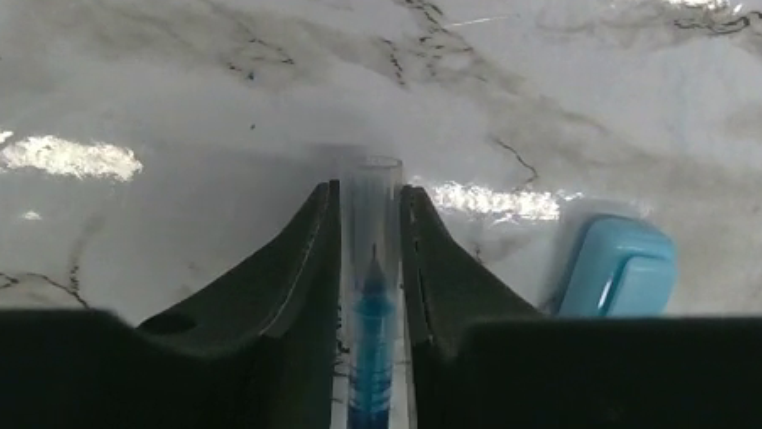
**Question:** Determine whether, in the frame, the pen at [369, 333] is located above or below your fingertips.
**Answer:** Below

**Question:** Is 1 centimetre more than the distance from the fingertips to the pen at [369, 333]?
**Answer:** No

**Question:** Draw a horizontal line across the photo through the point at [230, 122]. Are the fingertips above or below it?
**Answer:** Below

